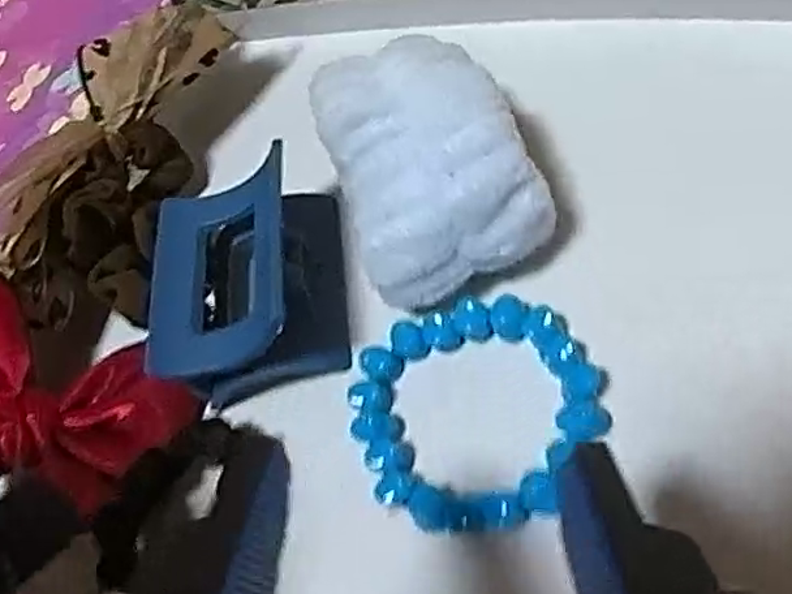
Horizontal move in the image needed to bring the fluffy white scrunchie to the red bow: left.
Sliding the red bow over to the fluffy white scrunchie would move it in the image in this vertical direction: up.
